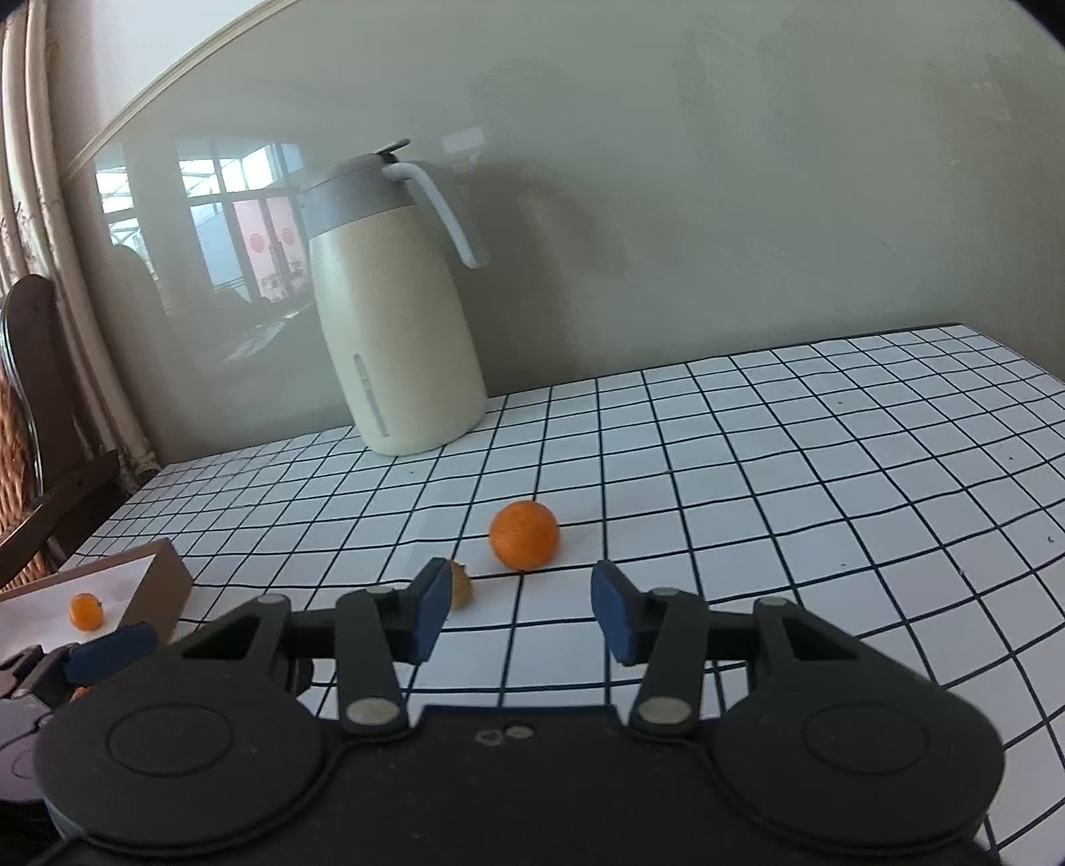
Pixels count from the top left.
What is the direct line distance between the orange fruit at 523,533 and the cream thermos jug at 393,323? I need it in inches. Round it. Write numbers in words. nine inches
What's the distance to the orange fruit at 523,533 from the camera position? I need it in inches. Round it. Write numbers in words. ten inches
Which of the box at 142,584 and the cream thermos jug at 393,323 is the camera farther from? the cream thermos jug
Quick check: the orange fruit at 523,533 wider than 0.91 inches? yes
